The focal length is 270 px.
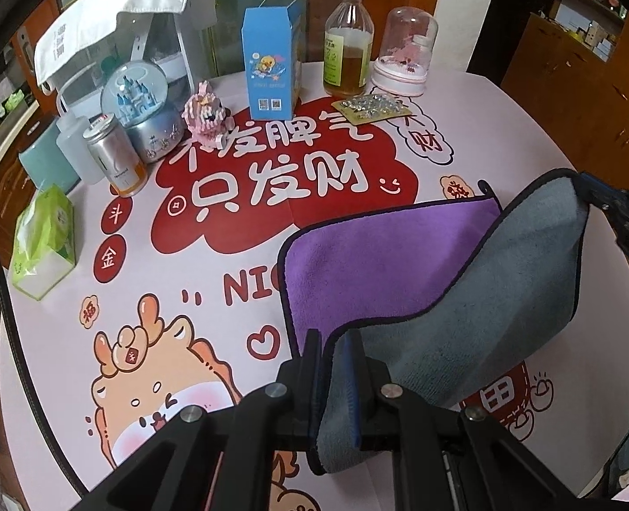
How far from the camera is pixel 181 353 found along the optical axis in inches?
8.54

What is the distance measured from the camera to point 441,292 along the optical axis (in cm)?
24.2

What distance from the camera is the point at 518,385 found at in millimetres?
197

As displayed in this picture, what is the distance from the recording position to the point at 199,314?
0.235m

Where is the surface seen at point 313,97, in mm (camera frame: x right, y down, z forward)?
(-5, -266, 405)

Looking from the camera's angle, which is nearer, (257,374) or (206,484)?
(206,484)

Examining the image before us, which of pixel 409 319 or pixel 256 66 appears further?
pixel 256 66

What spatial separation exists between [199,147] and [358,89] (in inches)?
10.46

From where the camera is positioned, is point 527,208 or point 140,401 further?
point 140,401

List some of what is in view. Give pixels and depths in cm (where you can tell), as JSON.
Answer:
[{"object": "towel", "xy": [485, 279]}, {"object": "blister pack", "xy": [371, 107], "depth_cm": 38.0}, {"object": "metal can", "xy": [114, 154], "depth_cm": 24.9}, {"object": "bottle", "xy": [347, 57], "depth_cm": 33.0}, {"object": "blue carton", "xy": [269, 81], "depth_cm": 30.8}, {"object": "glass dome", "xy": [403, 52]}]

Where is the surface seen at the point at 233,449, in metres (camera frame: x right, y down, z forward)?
(-0.020, 0.046, 0.051)

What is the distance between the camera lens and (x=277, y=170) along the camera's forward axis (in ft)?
1.045

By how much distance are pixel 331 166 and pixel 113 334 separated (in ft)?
1.032

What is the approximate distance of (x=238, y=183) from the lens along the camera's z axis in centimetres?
30.9

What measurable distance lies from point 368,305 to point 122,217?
1.044 feet

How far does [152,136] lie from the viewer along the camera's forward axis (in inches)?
11.48

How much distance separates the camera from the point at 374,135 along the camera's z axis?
1.167 feet

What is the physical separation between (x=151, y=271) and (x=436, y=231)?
0.310m
